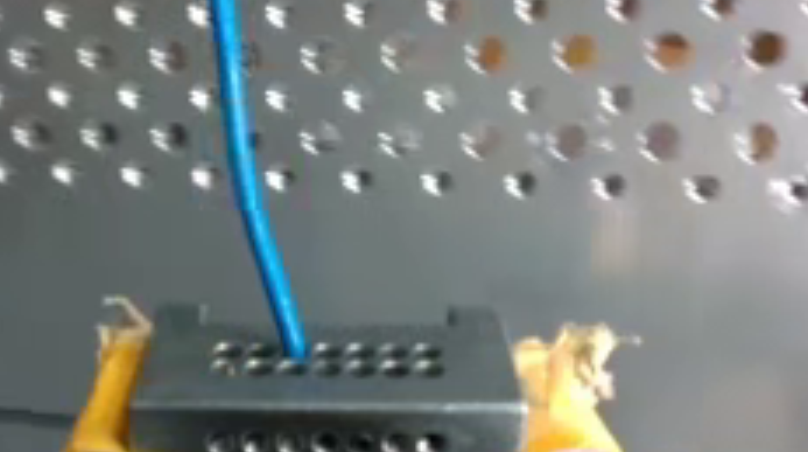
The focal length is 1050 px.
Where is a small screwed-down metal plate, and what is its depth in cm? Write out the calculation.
Pixel: (400, 401)
Edge pixels: (138, 388), (519, 388)
Size in the image = 519 − 138 = 381 px
Real size ≈ 4.1 cm
Distance from the camera = focal length × real size / size in the image = 1050 × 4.1 / 381 = 11.3 cm
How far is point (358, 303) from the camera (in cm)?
28.9
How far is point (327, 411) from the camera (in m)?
0.109
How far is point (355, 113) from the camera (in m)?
0.281
